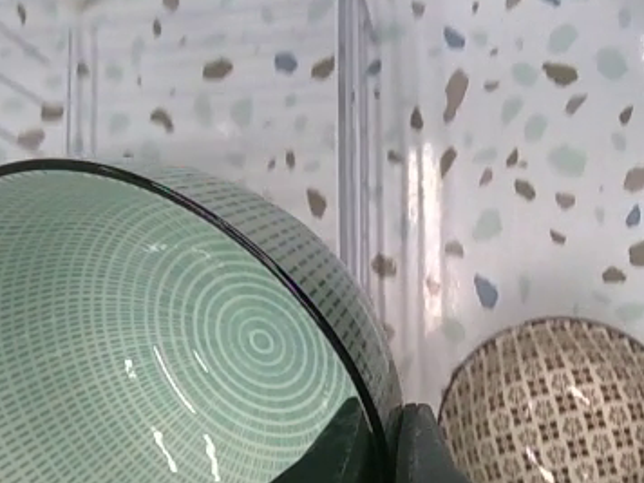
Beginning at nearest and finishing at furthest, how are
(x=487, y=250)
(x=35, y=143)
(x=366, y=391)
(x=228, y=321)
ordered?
(x=366, y=391)
(x=228, y=321)
(x=487, y=250)
(x=35, y=143)

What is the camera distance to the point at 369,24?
0.432 metres

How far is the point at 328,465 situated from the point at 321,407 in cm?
6.0

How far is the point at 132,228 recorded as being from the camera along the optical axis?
16.1cm

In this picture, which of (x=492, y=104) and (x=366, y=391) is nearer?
(x=366, y=391)

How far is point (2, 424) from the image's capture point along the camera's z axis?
0.171m

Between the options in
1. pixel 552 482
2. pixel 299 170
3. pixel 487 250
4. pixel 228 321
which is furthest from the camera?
pixel 299 170

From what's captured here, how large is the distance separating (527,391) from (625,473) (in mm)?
64

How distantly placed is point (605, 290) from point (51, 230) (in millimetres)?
292

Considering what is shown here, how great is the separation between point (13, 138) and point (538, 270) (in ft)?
1.174

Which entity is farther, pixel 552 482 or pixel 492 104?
pixel 492 104

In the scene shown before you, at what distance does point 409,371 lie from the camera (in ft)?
1.288

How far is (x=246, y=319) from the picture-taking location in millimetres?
168

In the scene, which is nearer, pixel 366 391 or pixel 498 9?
pixel 366 391

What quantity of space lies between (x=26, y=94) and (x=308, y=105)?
20.2 centimetres

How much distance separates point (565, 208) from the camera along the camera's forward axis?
376mm

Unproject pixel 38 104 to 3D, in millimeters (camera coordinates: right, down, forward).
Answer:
(-185, -90, 507)

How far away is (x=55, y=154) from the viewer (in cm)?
49.7

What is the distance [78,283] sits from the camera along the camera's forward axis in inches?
6.74

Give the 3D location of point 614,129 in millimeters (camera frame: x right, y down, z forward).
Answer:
(160, -62, 373)

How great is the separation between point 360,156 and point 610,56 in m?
0.151

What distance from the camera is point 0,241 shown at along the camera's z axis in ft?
0.518

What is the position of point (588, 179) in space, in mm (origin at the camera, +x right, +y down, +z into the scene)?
(146, -34, 373)
